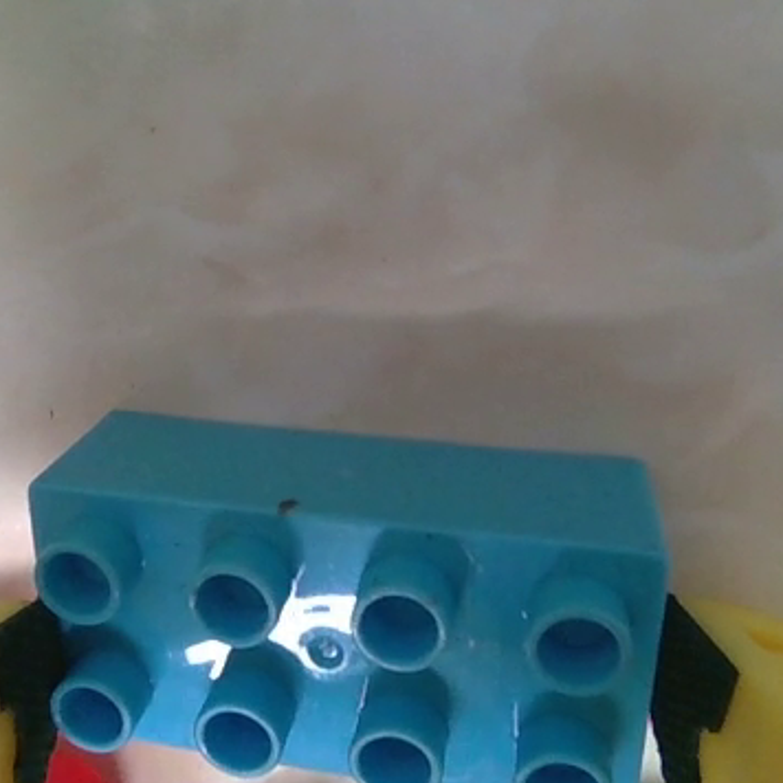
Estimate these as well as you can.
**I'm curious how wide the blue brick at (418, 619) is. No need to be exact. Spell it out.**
Four centimetres

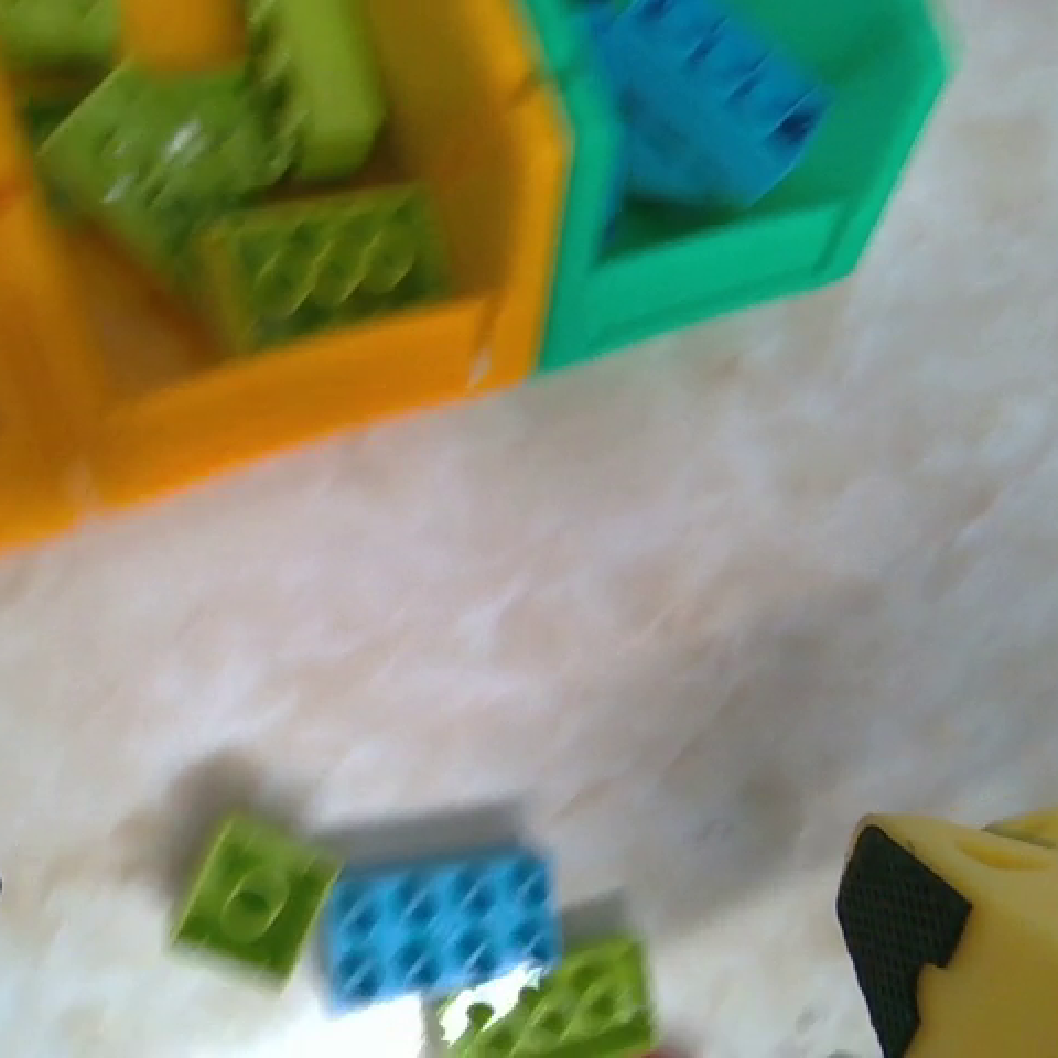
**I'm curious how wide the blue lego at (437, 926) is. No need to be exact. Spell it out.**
Three centimetres

